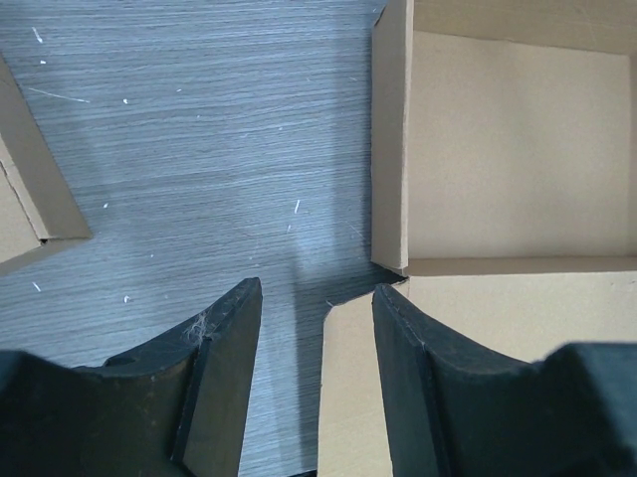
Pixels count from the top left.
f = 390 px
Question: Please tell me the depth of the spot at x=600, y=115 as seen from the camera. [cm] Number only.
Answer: 33.5

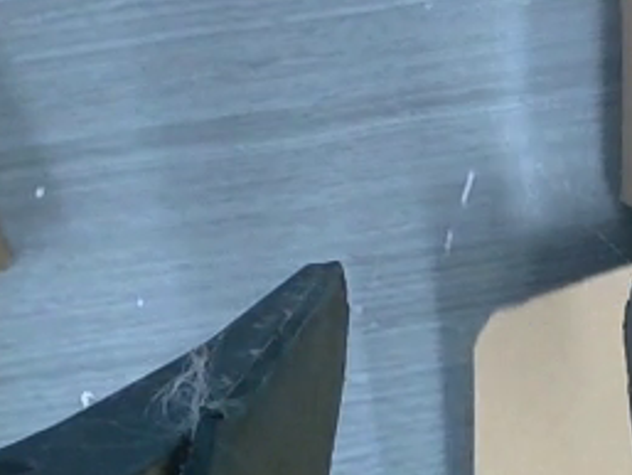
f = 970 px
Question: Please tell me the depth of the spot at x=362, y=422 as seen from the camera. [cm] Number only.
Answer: 31.1

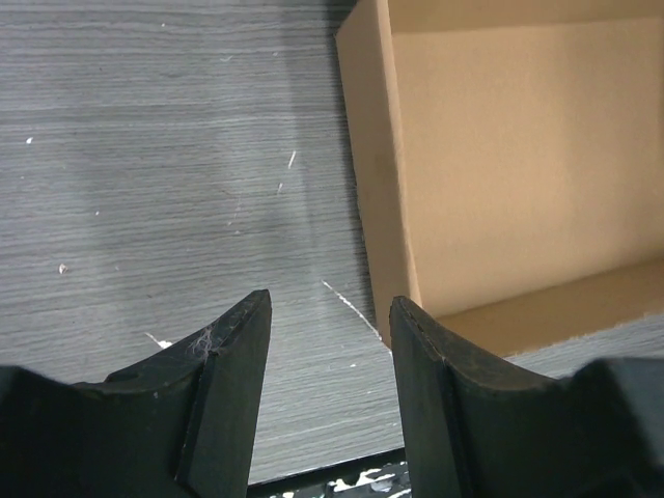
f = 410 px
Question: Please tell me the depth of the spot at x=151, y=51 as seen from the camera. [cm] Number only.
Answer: 20.7

